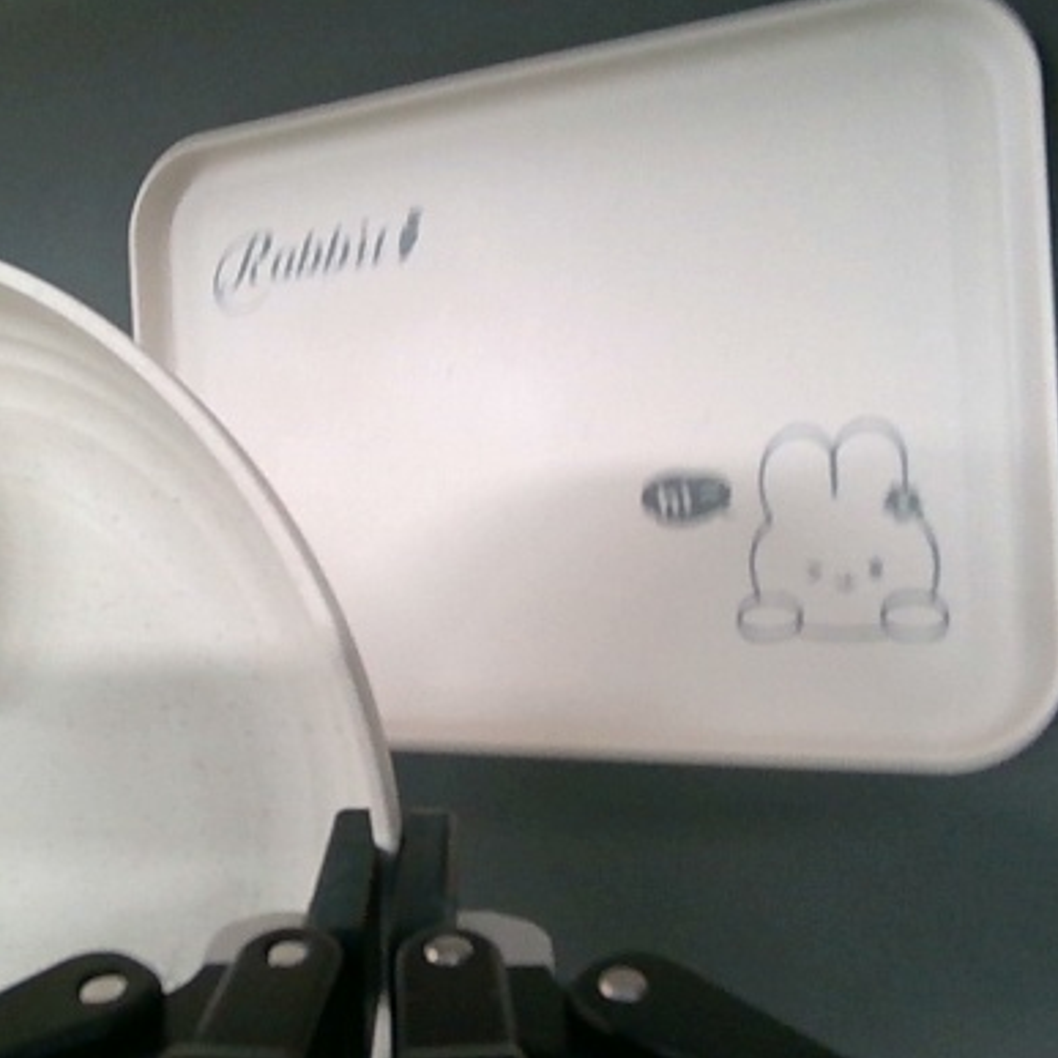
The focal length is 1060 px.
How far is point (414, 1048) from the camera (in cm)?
9.9
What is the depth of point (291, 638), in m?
0.165
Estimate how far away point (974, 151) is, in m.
0.292
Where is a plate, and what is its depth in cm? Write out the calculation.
Location: (632, 359)
Edges: (580, 54), (616, 755)
Apparent span = sqrt((616 - 580)^2 + (755 - 54)^2) = 702 px
Real span: about 22.3 cm
Distance from the camera = focal length * real span / apparent span = 1060 * 22.3 / 702 = 33.7 cm
